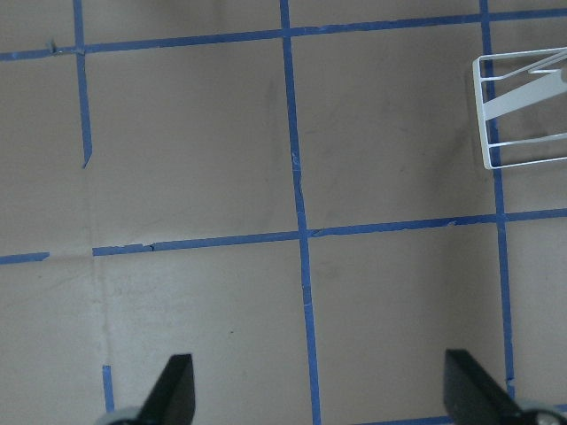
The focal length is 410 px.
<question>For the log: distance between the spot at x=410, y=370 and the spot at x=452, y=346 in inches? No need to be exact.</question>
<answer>around 2 in</answer>
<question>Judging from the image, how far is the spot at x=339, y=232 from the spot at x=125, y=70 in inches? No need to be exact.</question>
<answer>around 13 in</answer>
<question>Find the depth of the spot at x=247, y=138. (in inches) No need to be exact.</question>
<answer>around 19 in</answer>
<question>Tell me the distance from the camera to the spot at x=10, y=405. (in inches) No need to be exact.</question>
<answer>around 19 in</answer>
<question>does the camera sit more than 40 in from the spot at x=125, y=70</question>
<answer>no</answer>
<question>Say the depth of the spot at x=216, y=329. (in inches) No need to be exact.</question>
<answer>around 19 in</answer>
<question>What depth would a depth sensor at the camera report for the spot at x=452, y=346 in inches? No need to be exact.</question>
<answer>around 20 in</answer>
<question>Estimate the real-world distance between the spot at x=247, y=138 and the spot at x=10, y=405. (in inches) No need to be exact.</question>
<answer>around 17 in</answer>
